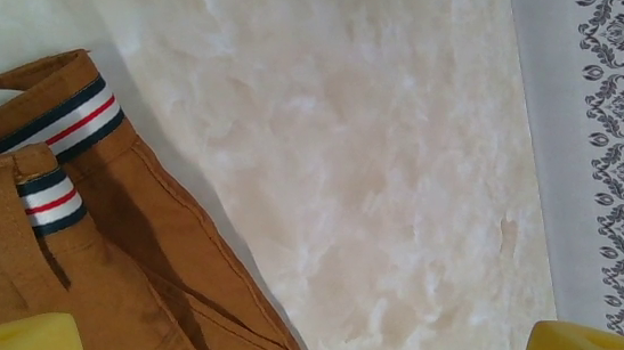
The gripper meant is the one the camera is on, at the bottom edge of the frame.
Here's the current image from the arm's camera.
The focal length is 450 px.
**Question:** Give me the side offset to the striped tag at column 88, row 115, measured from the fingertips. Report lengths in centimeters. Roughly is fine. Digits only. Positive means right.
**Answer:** -8

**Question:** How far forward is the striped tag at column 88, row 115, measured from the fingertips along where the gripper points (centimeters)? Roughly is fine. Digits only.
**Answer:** 10

